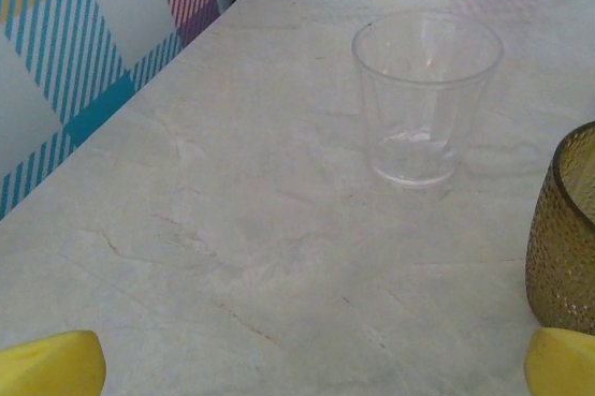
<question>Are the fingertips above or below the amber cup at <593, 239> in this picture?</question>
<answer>below</answer>
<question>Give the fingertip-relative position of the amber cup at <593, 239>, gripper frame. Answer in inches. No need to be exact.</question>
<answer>right 3 inches, up 0 inches, forward 2 inches</answer>
